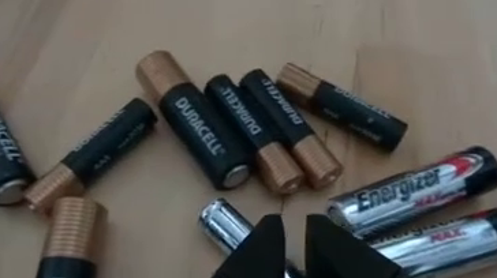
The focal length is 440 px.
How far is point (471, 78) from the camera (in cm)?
15.5
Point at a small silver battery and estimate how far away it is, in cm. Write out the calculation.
Location: (377, 207)
Opposite edges: (407, 172), (422, 214)
Span in pixels = √((422 − 407)² + (214 − 172)²) = 45 px
True span ≈ 1.2 cm
Distance = focal length × true span / span in pixels = 440 × 1.2 / 45 = 11.7 cm
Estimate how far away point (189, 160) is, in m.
0.132
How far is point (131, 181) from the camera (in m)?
0.127
